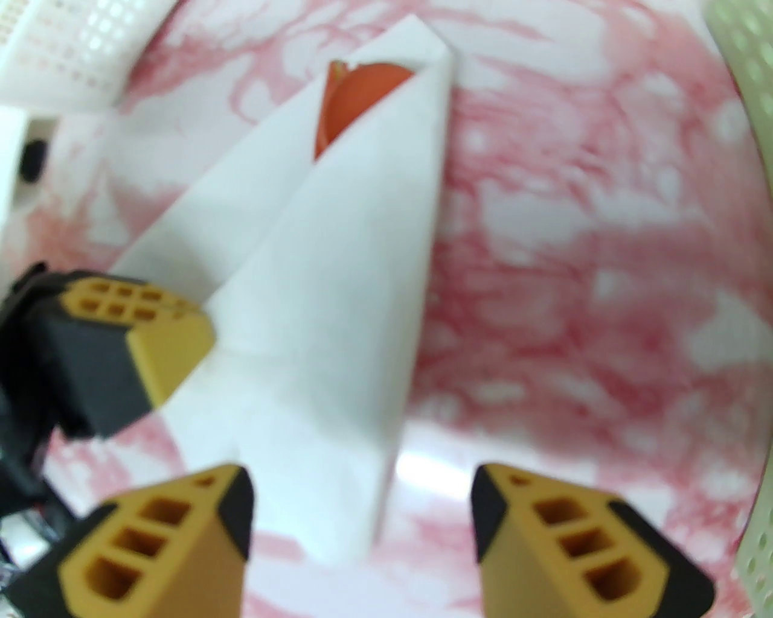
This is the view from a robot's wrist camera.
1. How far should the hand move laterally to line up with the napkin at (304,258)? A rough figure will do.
Maybe 2 centimeters left.
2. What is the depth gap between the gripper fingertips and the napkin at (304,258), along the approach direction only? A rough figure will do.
I'd say 7 centimeters.
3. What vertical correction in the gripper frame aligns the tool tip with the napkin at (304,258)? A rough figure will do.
You'd move 3 centimeters up.
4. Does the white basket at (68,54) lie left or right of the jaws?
That's left.
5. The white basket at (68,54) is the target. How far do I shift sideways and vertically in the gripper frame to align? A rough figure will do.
It's 15 centimeters left and 13 centimeters up.
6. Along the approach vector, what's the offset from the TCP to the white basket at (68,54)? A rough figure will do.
Close to 11 centimeters.
